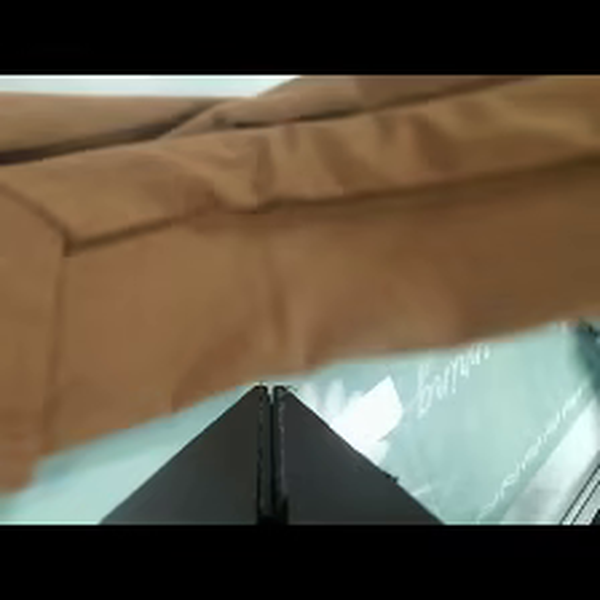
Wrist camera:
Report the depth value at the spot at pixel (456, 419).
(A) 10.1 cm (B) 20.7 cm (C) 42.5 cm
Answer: C
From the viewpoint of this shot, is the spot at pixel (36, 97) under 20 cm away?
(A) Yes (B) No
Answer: B
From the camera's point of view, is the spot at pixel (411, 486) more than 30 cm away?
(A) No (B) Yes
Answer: B
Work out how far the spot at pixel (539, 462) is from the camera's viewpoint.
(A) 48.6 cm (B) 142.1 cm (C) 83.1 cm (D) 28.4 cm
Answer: A
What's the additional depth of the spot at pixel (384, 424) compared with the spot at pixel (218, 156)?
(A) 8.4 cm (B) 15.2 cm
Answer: A
